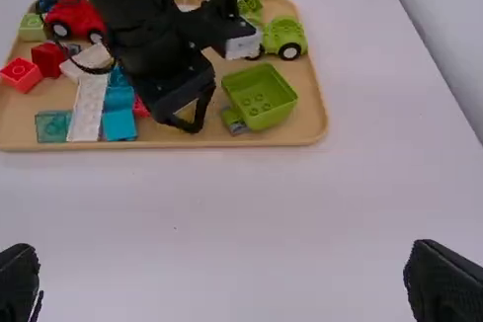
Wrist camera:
Sideways distance, fingertips to the wooden tray near (7, 127)?
=> 23.8 centimeters left
Is the block near (20, 73) located on the left relative to the gripper in this image? Yes or no?
=> Yes
How far does the camera sit from the wooden tray near (7, 127)?
=> 42.2 centimeters
What's the approach distance from the fingertips to the block near (20, 73)?
=> 34.9 centimeters
